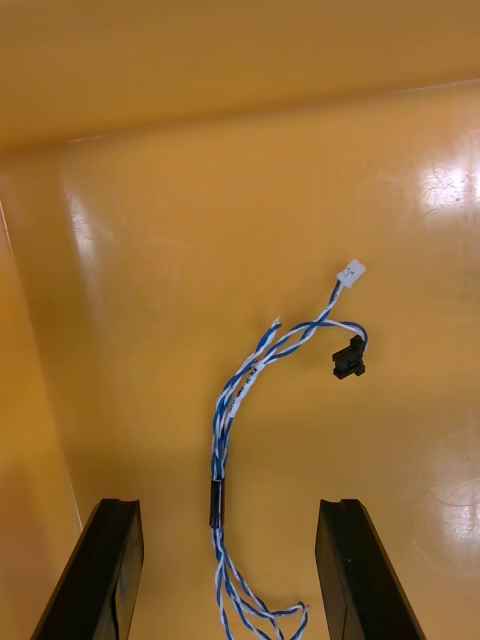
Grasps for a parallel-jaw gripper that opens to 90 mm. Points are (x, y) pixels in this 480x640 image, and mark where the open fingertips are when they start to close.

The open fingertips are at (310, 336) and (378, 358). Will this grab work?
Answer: Yes

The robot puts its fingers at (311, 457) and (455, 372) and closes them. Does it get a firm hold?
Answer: No

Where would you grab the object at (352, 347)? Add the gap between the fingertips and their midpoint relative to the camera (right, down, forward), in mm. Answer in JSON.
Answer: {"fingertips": [[295, 352], [389, 345]], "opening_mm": 32, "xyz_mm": [38, 10, 134]}

